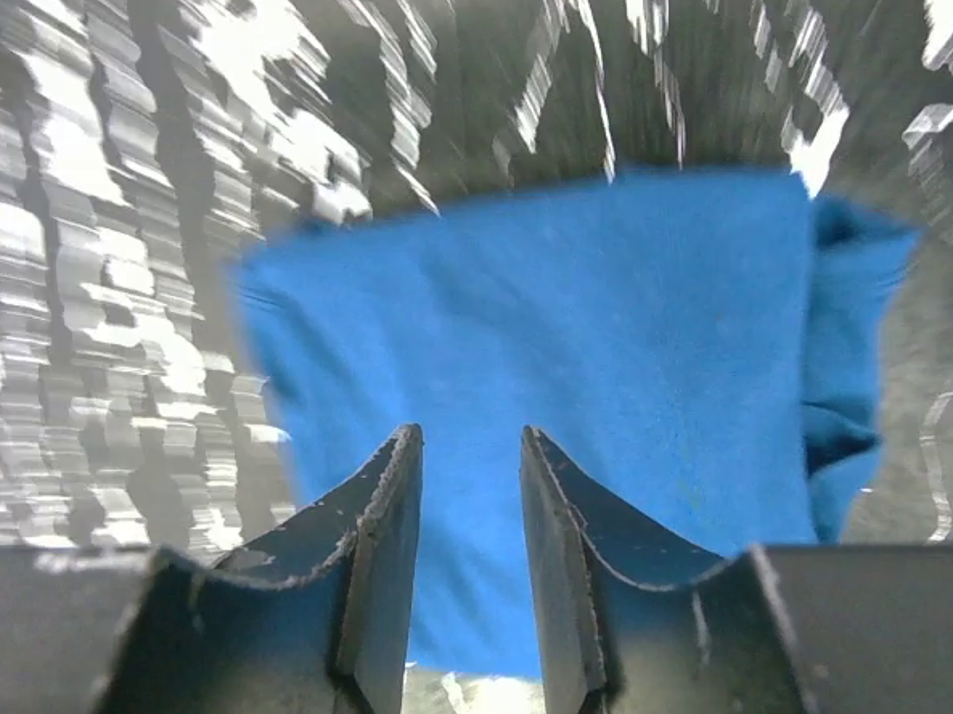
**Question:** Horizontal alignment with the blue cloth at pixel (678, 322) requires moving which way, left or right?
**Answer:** right

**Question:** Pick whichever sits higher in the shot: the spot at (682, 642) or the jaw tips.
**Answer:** the jaw tips

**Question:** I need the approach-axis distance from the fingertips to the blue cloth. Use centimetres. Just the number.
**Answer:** 6

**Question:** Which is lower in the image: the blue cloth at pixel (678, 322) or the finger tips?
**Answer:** the finger tips

